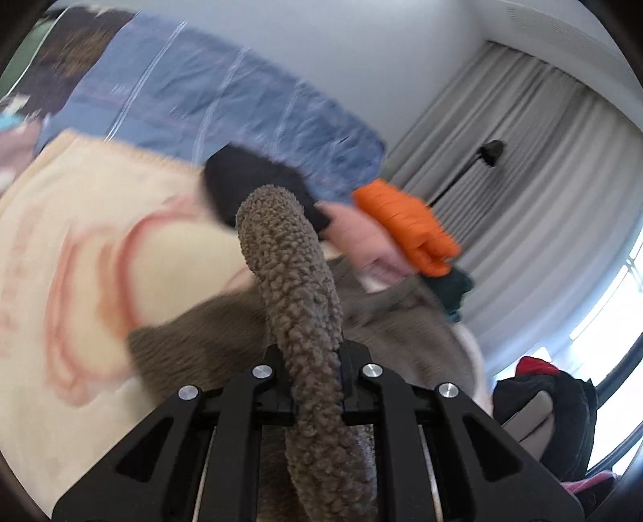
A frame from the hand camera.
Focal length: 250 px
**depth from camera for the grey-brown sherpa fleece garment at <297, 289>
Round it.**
~9 cm

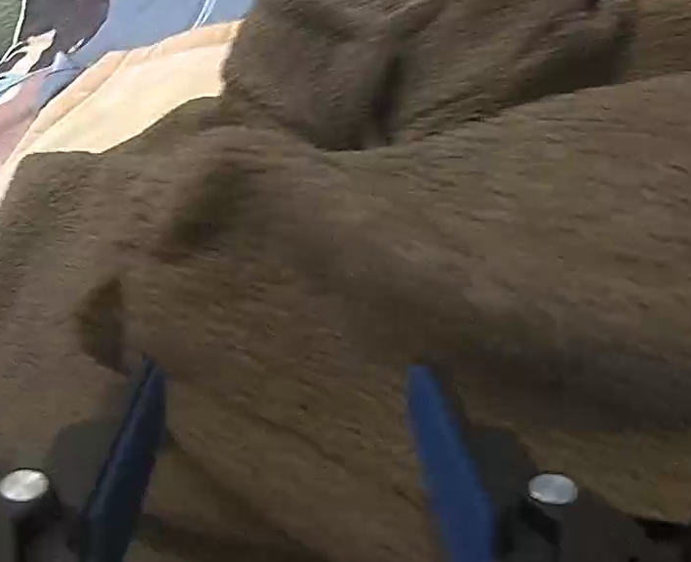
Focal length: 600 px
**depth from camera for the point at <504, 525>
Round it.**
~8 cm

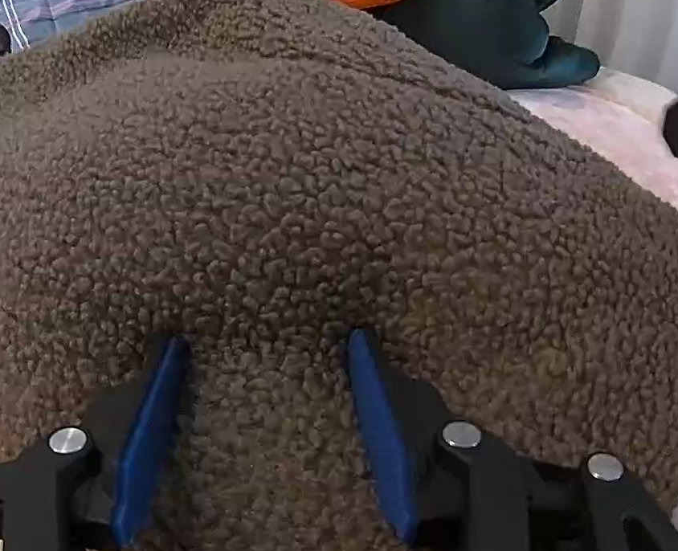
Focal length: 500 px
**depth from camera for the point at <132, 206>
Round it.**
~11 cm

